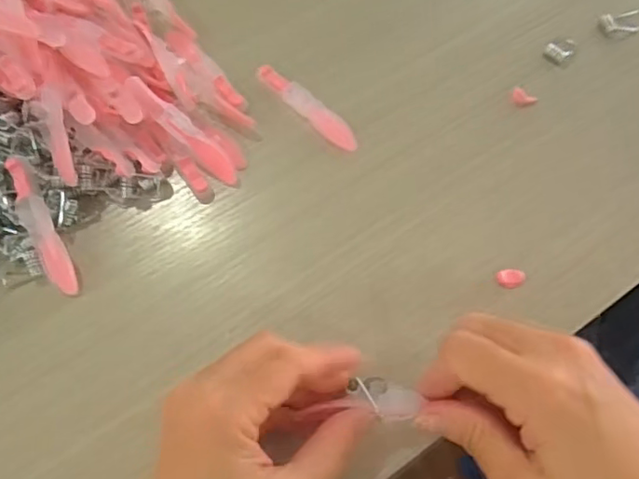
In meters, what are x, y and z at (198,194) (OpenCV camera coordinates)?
(-0.069, -0.026, 0.330)

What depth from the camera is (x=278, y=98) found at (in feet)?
1.164

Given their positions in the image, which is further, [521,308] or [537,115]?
[537,115]

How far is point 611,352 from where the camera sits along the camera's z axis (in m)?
0.368

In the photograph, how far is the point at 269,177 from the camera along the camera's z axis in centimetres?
33.7

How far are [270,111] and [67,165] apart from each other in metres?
0.119

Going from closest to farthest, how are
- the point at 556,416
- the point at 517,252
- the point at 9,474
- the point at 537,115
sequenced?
the point at 556,416 < the point at 9,474 < the point at 517,252 < the point at 537,115

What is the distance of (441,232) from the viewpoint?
0.327 meters

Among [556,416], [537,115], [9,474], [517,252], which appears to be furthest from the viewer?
[537,115]

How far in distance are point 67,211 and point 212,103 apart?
10.3 cm

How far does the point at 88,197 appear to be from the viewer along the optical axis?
32.7 cm

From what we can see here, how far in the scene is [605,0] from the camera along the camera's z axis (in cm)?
38.5

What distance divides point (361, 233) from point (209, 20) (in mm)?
180

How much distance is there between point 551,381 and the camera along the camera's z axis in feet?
0.705

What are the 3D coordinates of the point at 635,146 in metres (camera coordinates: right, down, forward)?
(0.192, -0.056, 0.352)

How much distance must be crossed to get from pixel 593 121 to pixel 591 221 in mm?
70

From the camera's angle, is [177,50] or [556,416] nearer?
[556,416]

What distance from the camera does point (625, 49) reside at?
377 mm

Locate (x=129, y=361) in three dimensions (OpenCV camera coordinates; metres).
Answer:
(-0.097, 0.062, 0.297)

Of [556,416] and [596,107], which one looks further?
[596,107]

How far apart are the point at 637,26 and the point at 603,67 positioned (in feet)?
0.128

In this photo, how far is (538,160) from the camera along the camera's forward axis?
0.348m

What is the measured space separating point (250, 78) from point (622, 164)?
0.759 ft
